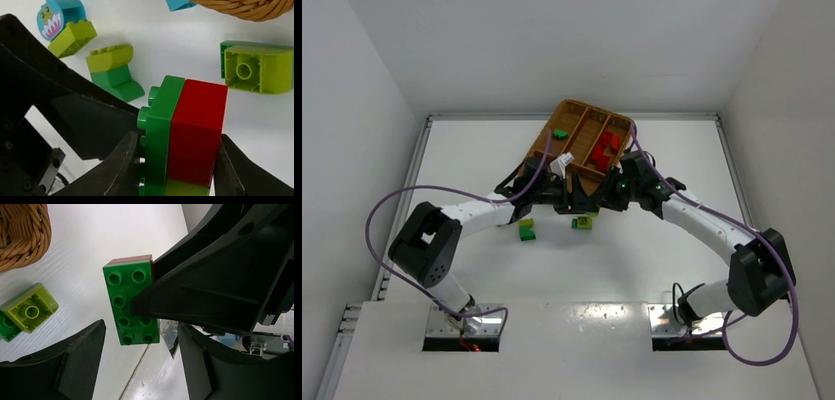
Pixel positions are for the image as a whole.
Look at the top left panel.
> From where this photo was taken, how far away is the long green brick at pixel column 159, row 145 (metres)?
around 0.129 m
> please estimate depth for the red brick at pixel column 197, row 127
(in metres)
around 0.122 m
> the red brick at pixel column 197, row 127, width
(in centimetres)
around 1.8 cm
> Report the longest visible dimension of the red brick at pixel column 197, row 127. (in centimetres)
around 4.2 cm
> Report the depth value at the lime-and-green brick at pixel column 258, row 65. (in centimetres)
around 24.9 cm
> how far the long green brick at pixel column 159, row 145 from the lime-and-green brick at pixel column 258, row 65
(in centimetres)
around 14.2 cm
